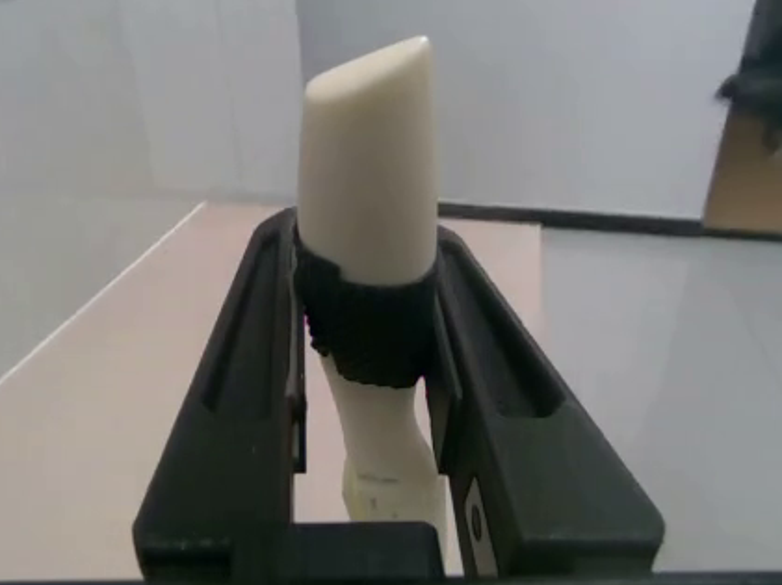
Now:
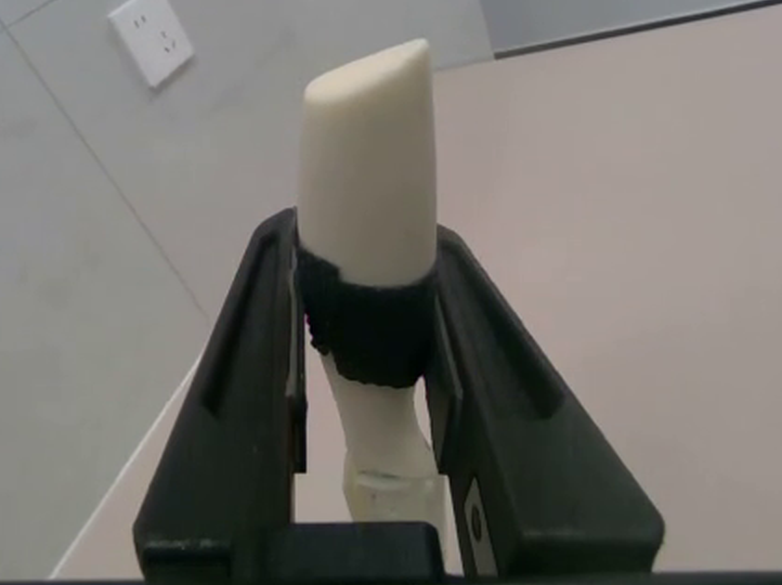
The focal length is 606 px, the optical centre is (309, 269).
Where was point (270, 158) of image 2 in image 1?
[50, 255]
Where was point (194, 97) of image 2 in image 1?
out of view
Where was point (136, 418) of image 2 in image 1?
out of view
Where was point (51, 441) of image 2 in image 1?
out of view
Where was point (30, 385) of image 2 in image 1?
out of view
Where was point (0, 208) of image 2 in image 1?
out of view
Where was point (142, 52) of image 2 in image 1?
out of view
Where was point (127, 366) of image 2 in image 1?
out of view
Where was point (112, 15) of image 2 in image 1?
out of view
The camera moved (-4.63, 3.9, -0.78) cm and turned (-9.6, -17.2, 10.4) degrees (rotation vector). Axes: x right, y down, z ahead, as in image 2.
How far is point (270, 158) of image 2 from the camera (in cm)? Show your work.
Match in image 1: (50, 255)
Lens distortion: small
Corrected for the turn = (50, 255) rotated by (9.6, 17.2, -10.4) degrees = (236, 185)
Disparity in x = 236 − 270 = -34 px
Pixels from centre = 236 − 309 = -73 px
Depth = (focal length × move right − pixels from centre × move ahead) / disparity = (606 × (-4.63) − (-73) × (-0.78)) / (-34) = (-2805.78 − 56.94) / (-34) = -2862.72 / (-34) = 84.2 cm
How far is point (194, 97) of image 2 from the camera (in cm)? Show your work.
Match in image 1: out of view, so can't triangulate
Depth by eye ≈ 71.7 cm
